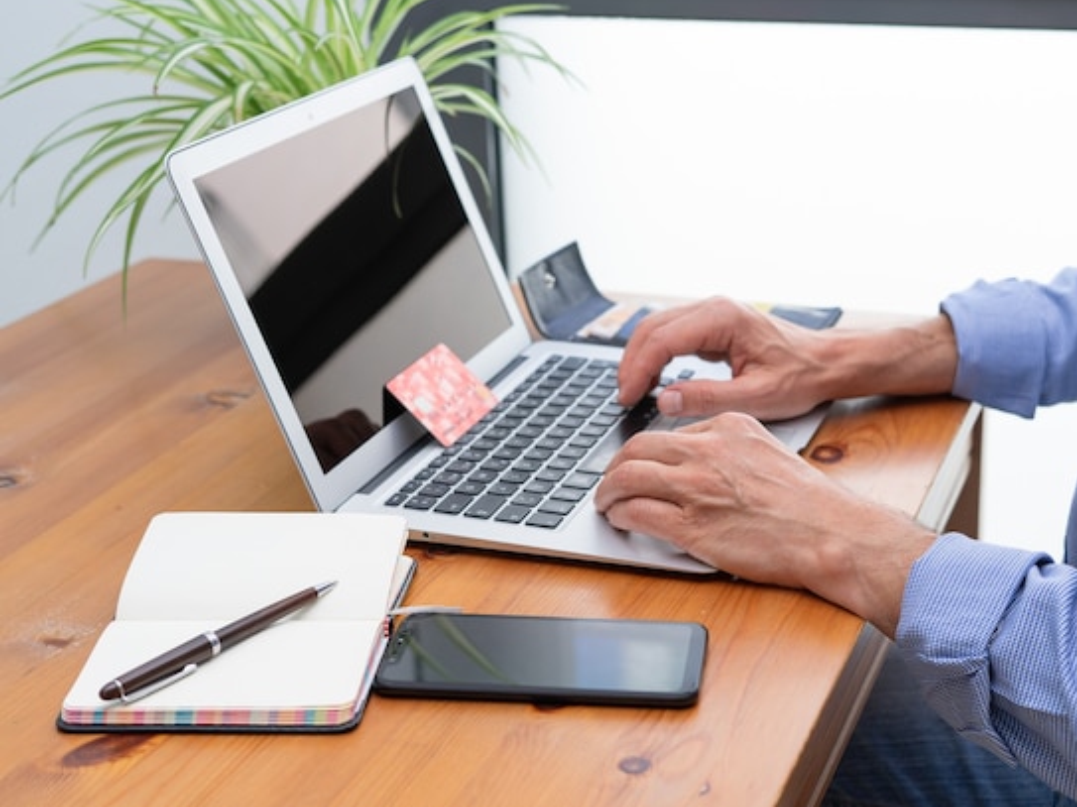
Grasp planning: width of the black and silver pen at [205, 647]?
1.2 centimeters

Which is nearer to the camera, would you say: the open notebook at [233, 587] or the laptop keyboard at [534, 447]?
the open notebook

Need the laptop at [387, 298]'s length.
34.9 centimeters

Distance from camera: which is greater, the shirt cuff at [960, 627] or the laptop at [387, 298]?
the laptop

